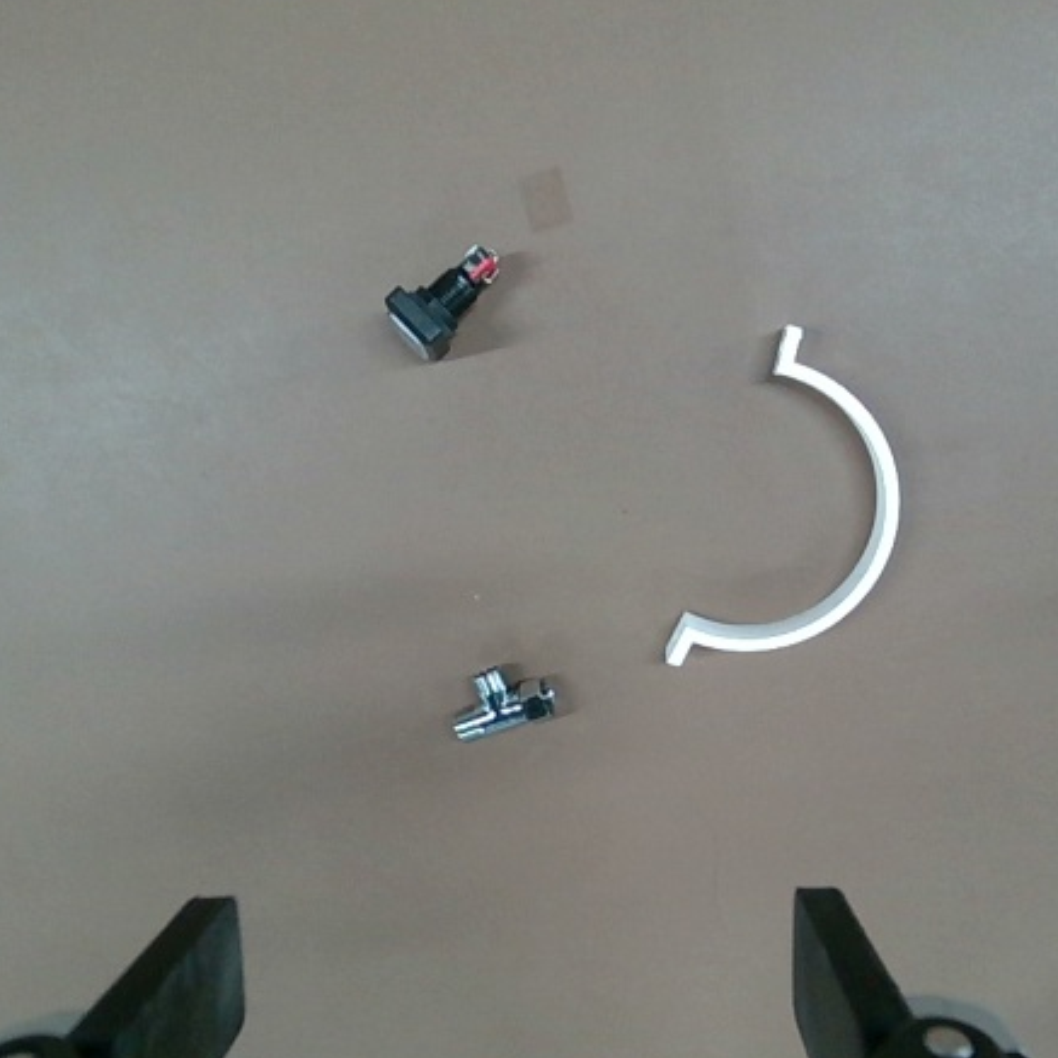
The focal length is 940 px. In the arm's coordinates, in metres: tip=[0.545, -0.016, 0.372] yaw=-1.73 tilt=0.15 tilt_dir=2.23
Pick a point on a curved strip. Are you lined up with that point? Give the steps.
Curved strip: pixel (696, 633)
Going straight down, the gripper lands at: (630, 539)
Error right in the image ≈ 0.037 m
Error up in the image ≈ -0.052 m
Image right, in the arm's axes = (cos(yaw), sin(yaw)) = (cos(-1.73), sin(-1.73)) = (-0.159, -0.987)
Image up, in the arm's axes = (-sin(yaw), cos(yaw)) = (0.987, -0.159)
Move = error right * image right + error up * image up = 0.037 * (-0.159, -0.987) + (-0.052) * (0.987, -0.159) = (-0.057, -0.028) m
Target = tip + move = (0.545, -0.016) + (-0.057, -0.028) = (0.488, -0.044) m
Distance to move = sqrt((-0.057)^2 + (-0.028)^2) = 0.064 m
Lined up (within 0.02 m)? 0.064 >= 0.02, so no
